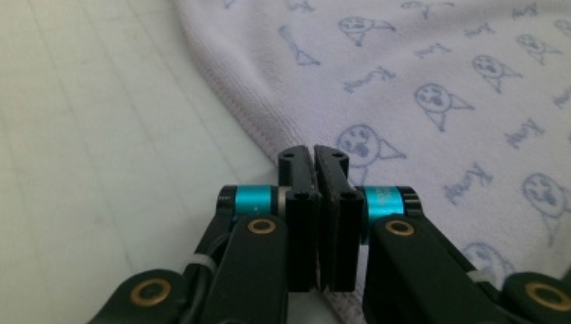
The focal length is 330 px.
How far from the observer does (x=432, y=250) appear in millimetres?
64

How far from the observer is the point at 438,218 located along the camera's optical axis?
0.103 meters

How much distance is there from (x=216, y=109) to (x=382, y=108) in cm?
6.8

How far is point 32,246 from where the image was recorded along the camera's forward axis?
88 mm

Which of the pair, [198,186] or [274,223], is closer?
[274,223]

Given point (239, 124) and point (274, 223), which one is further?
point (239, 124)

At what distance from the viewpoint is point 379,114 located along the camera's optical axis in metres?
0.133

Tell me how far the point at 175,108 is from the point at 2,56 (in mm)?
69

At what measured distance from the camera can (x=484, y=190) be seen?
11.6 cm

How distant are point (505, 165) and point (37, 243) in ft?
0.530

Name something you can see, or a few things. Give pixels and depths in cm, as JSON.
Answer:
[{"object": "cloth", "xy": [449, 68], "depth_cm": 17.3}]

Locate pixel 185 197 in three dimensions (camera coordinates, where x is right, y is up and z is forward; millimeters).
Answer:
(-33, -12, 106)

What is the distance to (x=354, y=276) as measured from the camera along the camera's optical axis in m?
0.079

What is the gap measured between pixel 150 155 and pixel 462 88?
151 millimetres

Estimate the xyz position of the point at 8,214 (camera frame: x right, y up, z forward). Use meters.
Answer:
(-0.079, -0.015, 0.091)

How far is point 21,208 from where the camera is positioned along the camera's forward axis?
9.3cm

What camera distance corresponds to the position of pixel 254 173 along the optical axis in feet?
0.372

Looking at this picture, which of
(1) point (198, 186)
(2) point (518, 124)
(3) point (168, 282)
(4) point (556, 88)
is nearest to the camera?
(3) point (168, 282)
